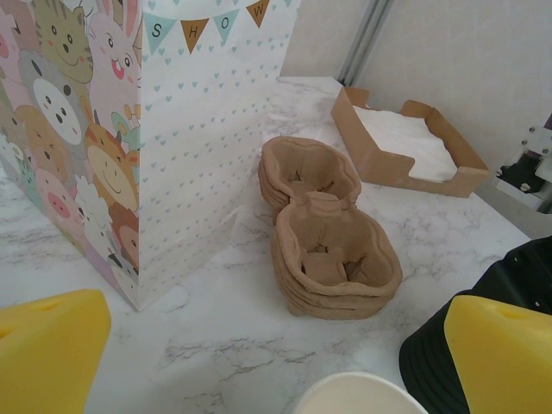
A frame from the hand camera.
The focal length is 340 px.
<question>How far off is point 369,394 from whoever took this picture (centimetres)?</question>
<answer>~18.2 cm</answer>
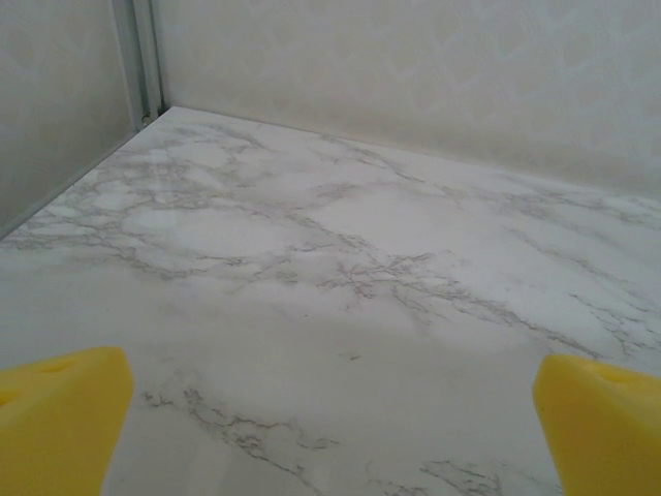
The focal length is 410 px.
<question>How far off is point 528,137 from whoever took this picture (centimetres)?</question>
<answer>~44.2 cm</answer>
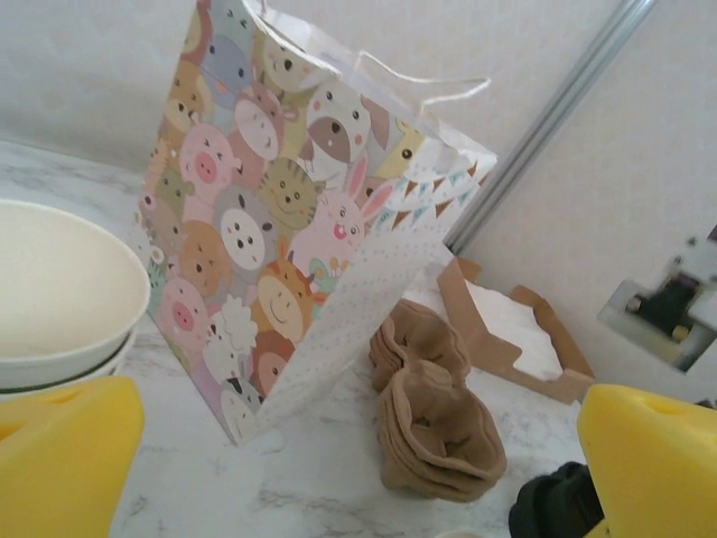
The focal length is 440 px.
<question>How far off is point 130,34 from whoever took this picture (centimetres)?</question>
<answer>~48.7 cm</answer>
